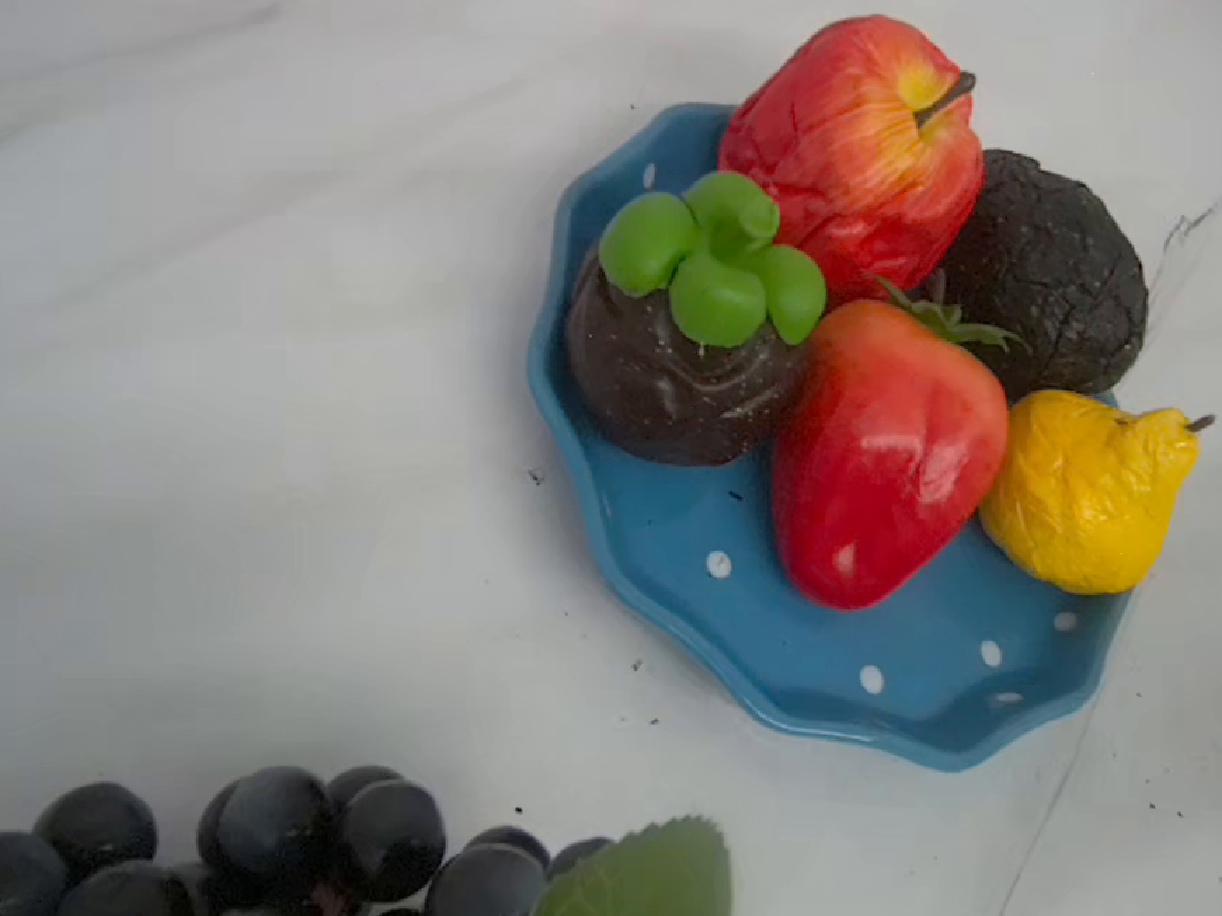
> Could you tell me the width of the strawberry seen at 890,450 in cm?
5.2 centimetres
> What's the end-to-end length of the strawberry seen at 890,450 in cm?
7.6 centimetres
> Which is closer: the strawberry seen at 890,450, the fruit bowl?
the strawberry
